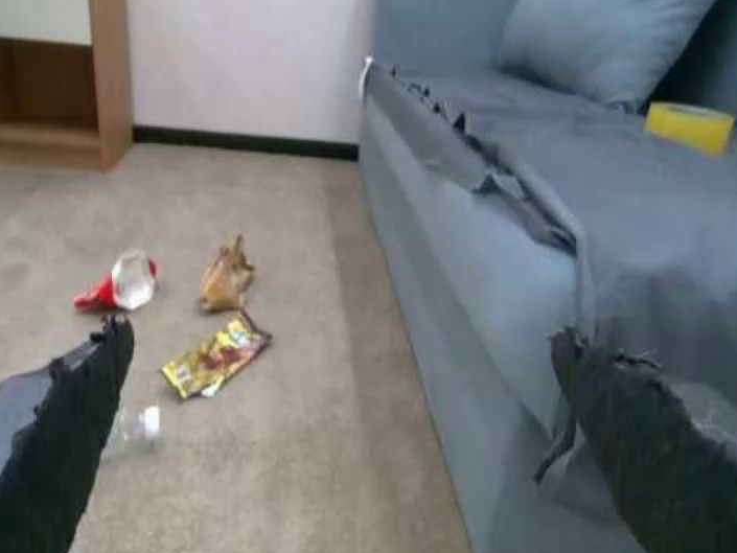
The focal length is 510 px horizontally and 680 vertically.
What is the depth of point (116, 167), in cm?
160.5
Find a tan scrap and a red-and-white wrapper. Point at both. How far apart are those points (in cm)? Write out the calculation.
Tan scrap: at (226, 277), depth ≈ 101.9 cm
Red-and-white wrapper: at (116, 281), depth ≈ 94.1 cm
Difference in the image plane ≈ 19.3 cm
Depth difference = 101.9 - 94.1 = 7.8 cm
Distance = √(difference in the image plane² + depth difference²) = √(19.3² + 7.8²) = 20.8 cm
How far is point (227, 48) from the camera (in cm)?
175.3
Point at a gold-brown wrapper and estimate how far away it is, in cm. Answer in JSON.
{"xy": [214, 356], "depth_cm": 85.2}
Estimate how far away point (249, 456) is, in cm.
70.7
